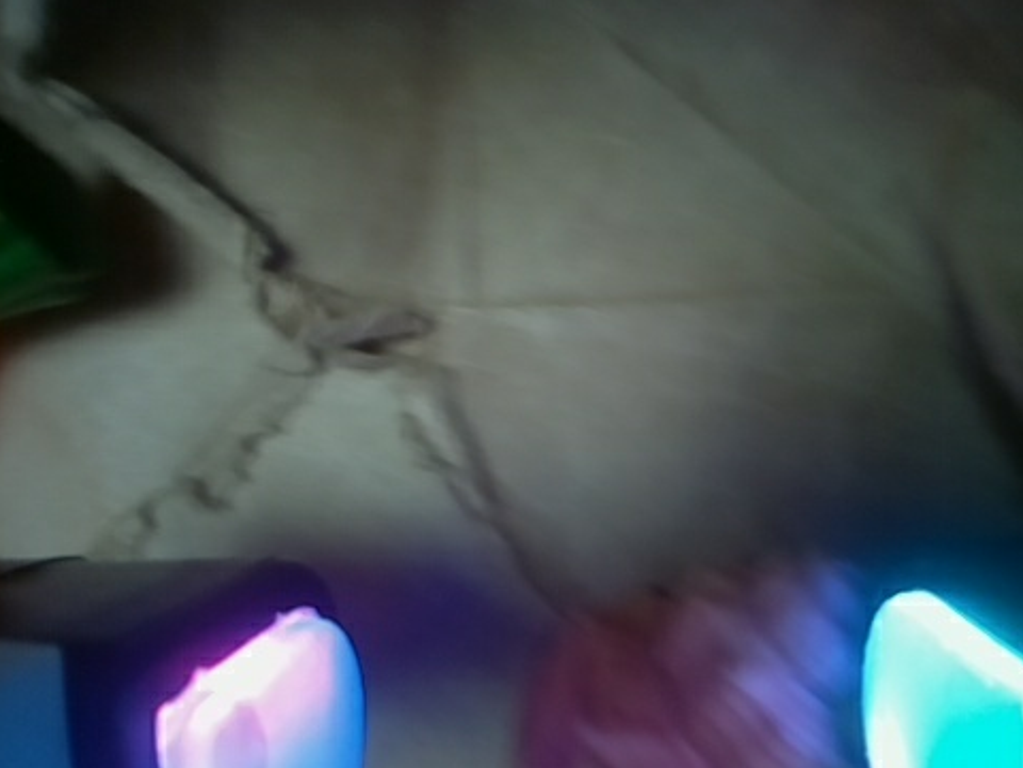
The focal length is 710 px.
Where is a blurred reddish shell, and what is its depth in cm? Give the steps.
Pixel: (680, 724)
Edge pixels: (525, 710), (838, 710)
Apparent size = 838 - 525 = 313 px
Physical size ≈ 3.8 cm
Distance from the camera = focal length · physical size / apparent size = 710 · 3.8 / 313 = 8.6 cm
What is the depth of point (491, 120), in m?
0.089
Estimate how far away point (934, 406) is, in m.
0.087
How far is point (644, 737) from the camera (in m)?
0.083
